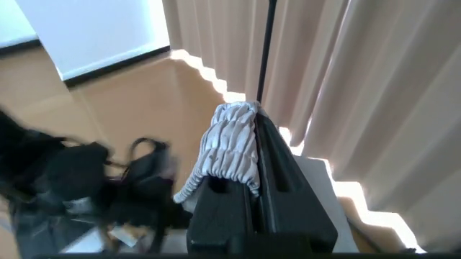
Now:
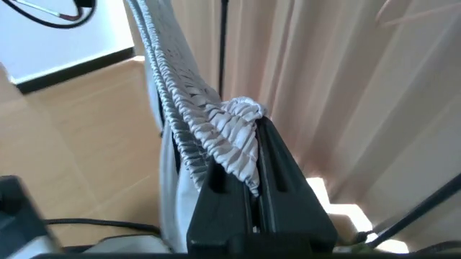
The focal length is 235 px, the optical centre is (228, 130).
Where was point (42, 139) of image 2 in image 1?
[87, 132]
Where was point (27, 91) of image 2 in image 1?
[73, 86]
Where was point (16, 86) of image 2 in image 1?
[64, 82]
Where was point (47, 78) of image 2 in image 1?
[91, 74]
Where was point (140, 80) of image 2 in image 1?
[176, 78]
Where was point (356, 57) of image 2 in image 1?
[417, 62]
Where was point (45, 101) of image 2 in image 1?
[89, 96]
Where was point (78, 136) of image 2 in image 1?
[118, 131]
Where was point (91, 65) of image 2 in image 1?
[130, 63]
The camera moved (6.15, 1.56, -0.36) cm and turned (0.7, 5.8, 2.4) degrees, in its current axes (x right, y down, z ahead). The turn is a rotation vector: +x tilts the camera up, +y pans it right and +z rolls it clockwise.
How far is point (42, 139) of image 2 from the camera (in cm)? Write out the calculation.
Match in image 1: (87, 132)
Lens distortion: small
Corrected for the turn = (87, 132) rotated by (-0.7, -5.8, -2.4) degrees = (53, 142)
Parallax in x = 53 - 42 = 11 px
Pixels from centre = 53 - 228 = -175 px
Depth = (focal length × move right - pixels from centre × move ahead) / parallax = (235 × 6.15 - (-175) × (-0.36)) / 11 = (1445.25 - 63) / 11 = 1382.25 / 11 = 125.7 cm
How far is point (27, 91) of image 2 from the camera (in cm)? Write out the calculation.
Match in image 1: (73, 86)
Lens distortion: small
Corrected for the turn = (73, 86) rotated by (-0.7, -5.8, -2.4) degrees = (35, 93)
Parallax in x = 35 - 27 = 8 px, too small to triangulate
Depth by eye ≈ 155.2 cm
